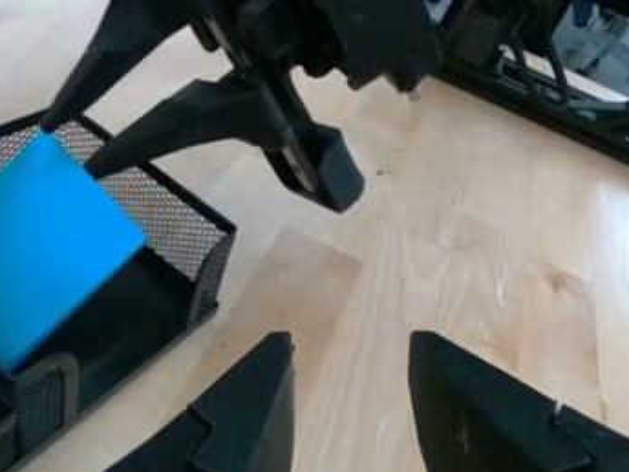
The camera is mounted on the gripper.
<question>Let me know the depth of pixel x=13, y=141. Roughly is fine. Write numbers in words.</question>
<answer>ten inches</answer>
<question>What's the distance between pixel x=240, y=246 and pixel x=13, y=141? Roughly is fine. Write numbers in words.</question>
<answer>five inches</answer>
<question>In three-dimensional space, how far apart are pixel x=269, y=72 and pixel x=381, y=419? Roughly is fine. Write numbers in words.</question>
<answer>six inches</answer>
<question>How far away from the viewer does pixel x=381, y=419 sit? Roughly is fine. Write numbers in words.</question>
<answer>ten inches</answer>
